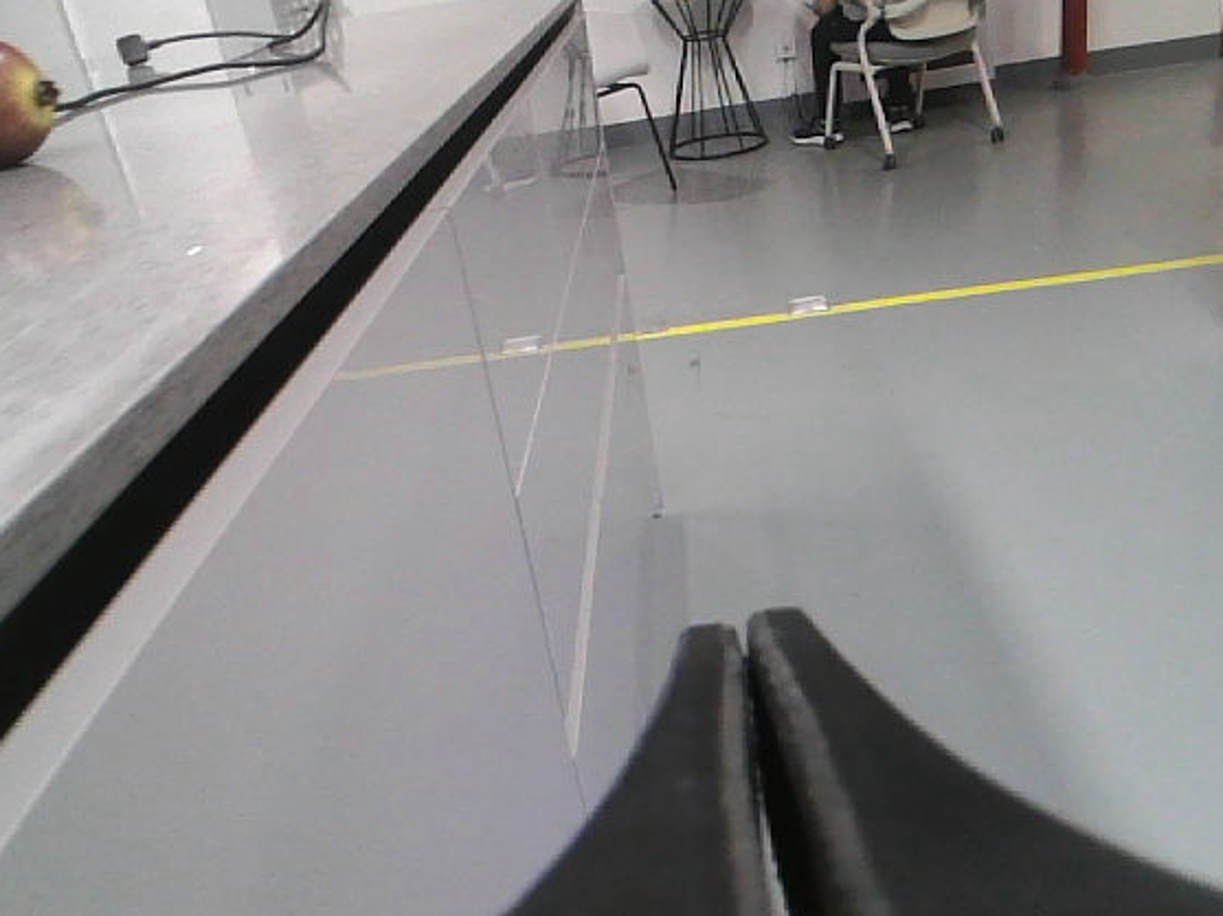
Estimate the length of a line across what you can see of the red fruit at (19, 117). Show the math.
Physical span ≈ 6.9 cm
Endpoints: (19, 51), (19, 161)
Span in pixels = 161 - 51 = 110 px
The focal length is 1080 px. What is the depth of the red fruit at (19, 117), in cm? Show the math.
Depth = focal length × physical span / span in pixels = 1080 × 6.9 / 110 = 67.7 cm
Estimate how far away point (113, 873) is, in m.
0.257
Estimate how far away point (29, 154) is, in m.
0.704
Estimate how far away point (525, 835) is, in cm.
67.8
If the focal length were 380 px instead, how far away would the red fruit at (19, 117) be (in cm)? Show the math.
Depth = focal length × physical span / span in pixels = 380 × 6.9 / 110 = 23.8 cm
